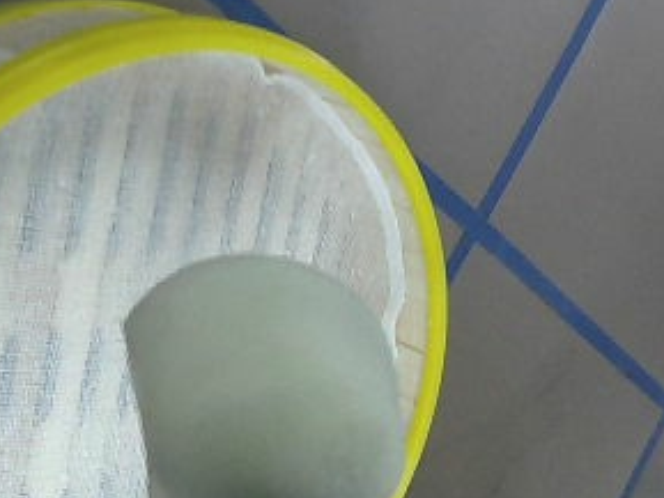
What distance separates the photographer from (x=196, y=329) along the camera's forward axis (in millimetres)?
159

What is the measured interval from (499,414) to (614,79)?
0.535 feet

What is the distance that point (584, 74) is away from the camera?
19.03 inches

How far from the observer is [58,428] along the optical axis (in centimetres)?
30.2

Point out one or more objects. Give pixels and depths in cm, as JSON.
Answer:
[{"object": "bun", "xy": [267, 393], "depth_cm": 15.0}]

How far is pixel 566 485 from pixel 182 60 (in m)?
0.379

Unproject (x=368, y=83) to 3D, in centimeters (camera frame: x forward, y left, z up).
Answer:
(39.1, -1.3, 6.1)

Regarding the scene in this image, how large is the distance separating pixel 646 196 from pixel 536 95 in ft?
0.382

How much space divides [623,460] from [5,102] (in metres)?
0.470

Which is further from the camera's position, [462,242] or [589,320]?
[589,320]

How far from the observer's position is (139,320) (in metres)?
0.171

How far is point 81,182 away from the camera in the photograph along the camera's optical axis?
0.919ft

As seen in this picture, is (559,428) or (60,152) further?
(559,428)

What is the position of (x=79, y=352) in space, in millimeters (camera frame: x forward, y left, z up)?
(300, 72, -30)

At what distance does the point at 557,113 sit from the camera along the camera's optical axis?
1.564 ft

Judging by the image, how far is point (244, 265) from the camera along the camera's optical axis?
0.167 metres

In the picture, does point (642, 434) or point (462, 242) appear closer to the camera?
point (462, 242)

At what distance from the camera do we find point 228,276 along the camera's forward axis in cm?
16.5
